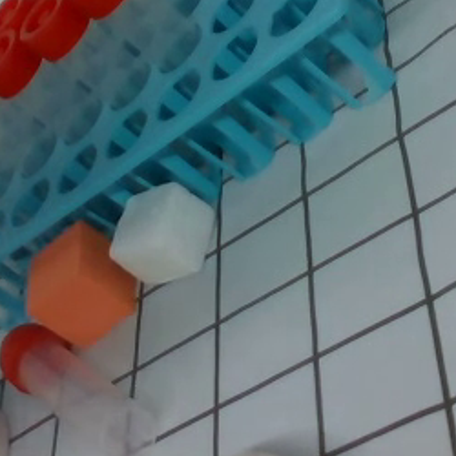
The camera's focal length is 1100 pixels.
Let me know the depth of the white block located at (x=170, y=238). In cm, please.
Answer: 42.8 centimetres
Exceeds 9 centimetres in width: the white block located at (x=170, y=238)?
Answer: Nope
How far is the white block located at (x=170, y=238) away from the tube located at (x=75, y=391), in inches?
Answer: 2.7 inches
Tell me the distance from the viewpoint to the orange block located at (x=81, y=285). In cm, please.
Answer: 44.1 centimetres
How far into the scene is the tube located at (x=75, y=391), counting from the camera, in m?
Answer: 0.419 metres
